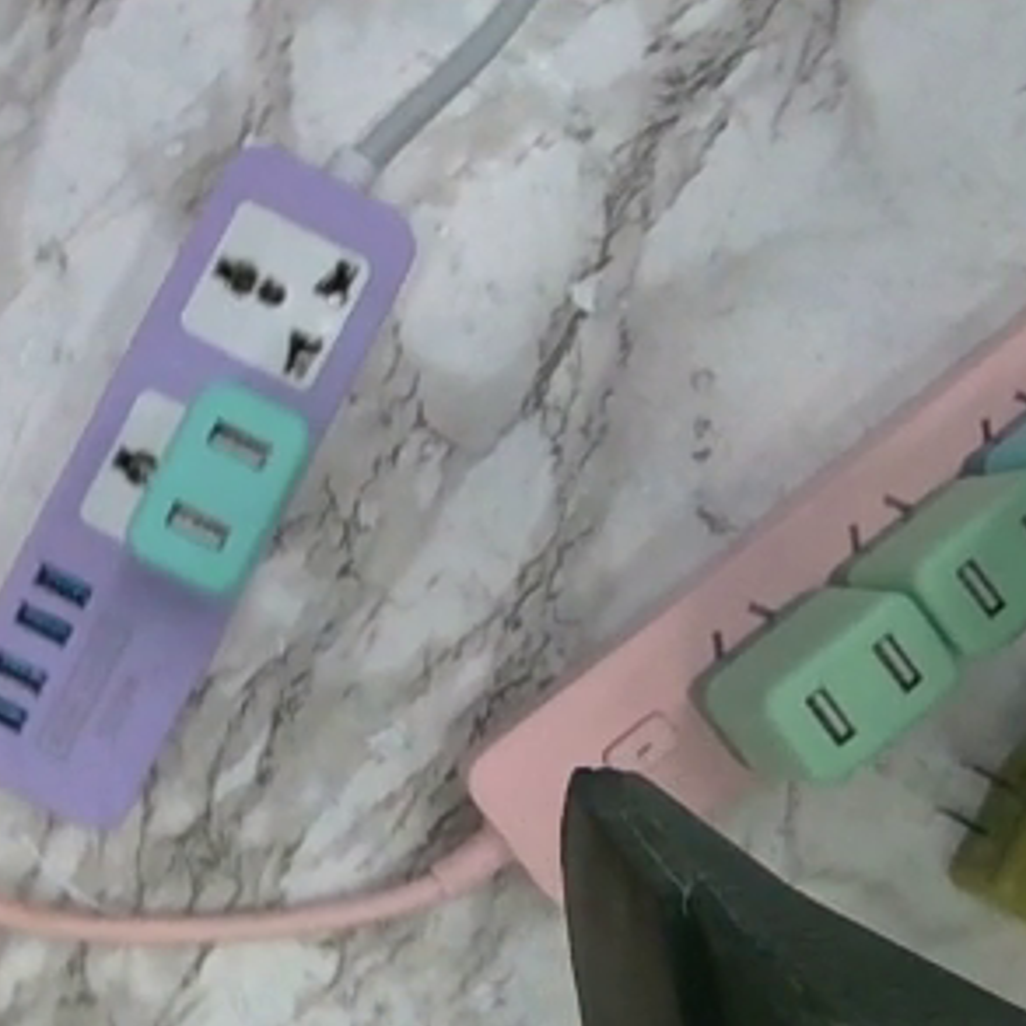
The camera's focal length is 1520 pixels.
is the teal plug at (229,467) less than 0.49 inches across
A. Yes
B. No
B
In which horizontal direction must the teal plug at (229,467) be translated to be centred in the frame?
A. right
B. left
A
